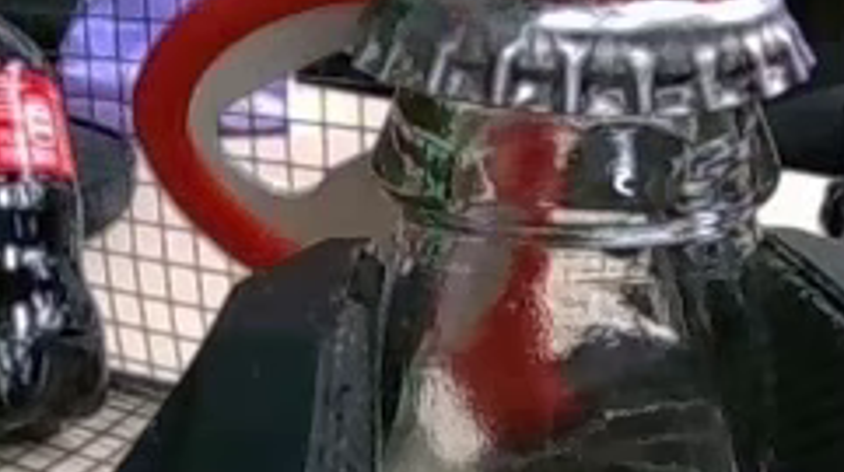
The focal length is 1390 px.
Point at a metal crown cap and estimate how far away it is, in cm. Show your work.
Pixel: (548, 33)
Edge pixels: (362, 34), (800, 34)
Size in the image = 800 - 362 = 438 px
Actual size ~ 3.0 cm
Distance from the camera = focal length * actual size / size in the image = 1390 * 3.0 / 438 = 9.5 cm
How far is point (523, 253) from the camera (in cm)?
9.3
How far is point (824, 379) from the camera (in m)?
0.083
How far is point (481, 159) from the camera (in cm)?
9.3
